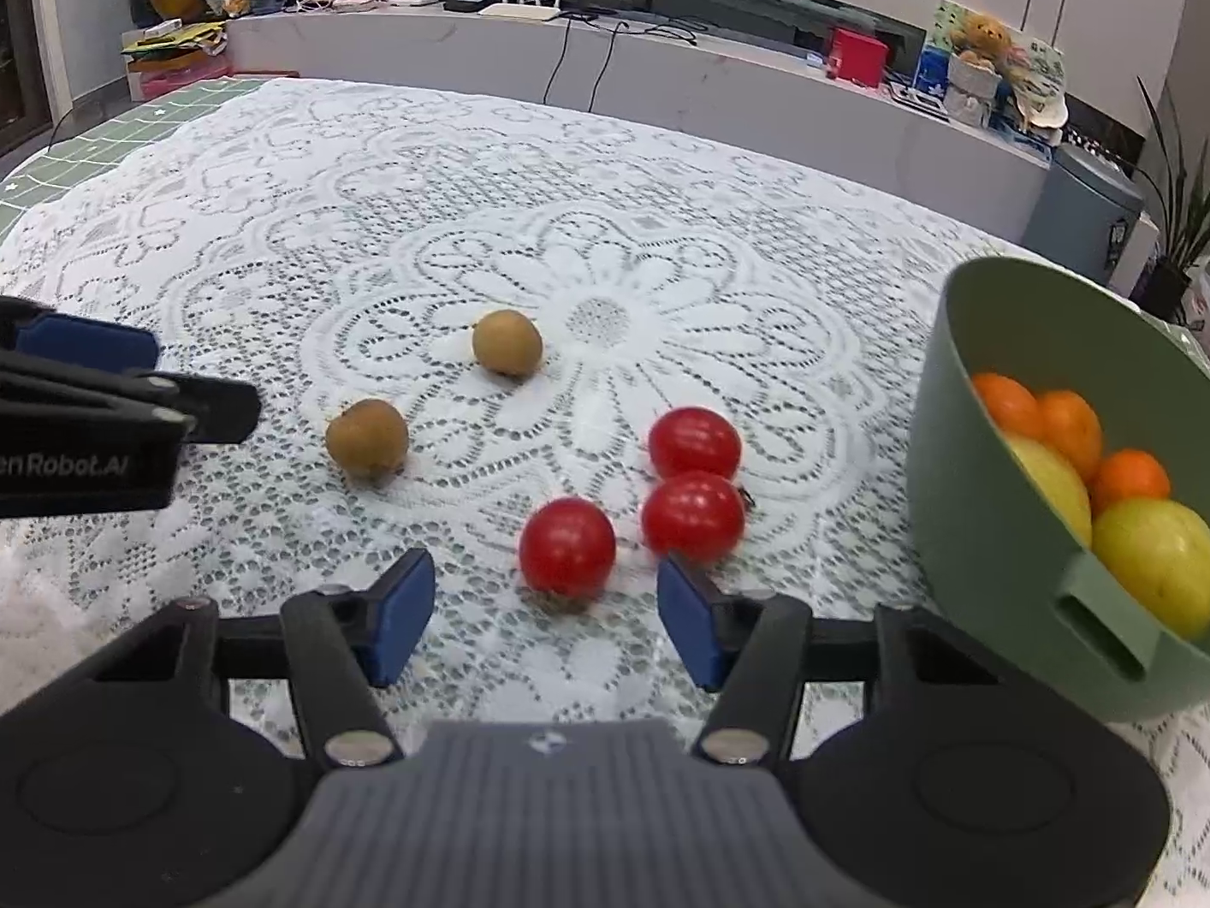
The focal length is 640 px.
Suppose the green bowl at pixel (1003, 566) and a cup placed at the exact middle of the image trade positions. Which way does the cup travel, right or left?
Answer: right
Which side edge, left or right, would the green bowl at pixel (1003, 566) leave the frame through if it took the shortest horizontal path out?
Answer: right
